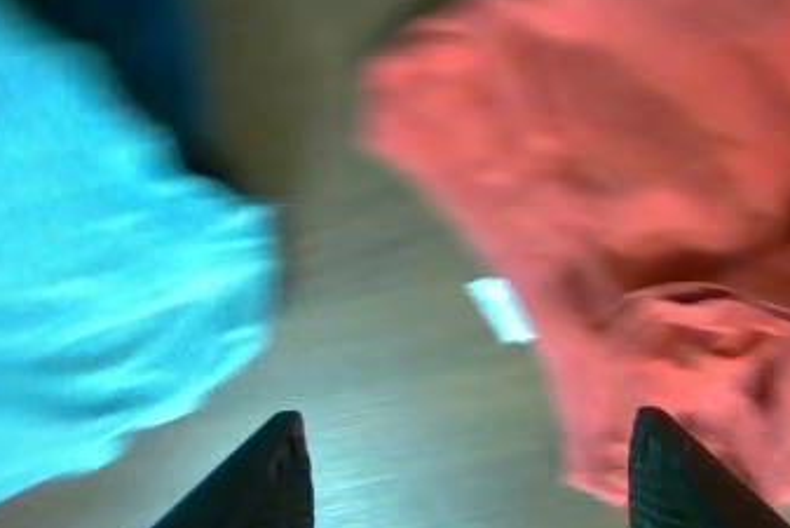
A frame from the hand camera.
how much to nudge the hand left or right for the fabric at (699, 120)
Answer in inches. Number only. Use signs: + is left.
-3.6
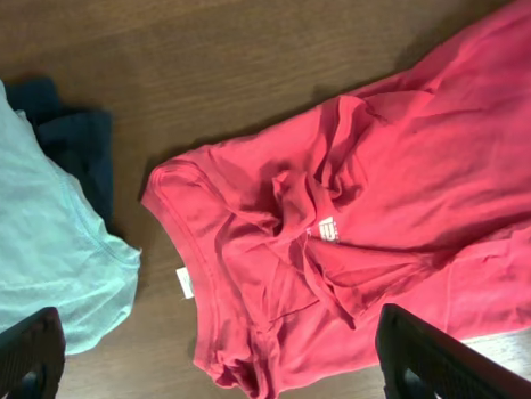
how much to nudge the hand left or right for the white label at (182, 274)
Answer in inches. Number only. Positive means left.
1.7
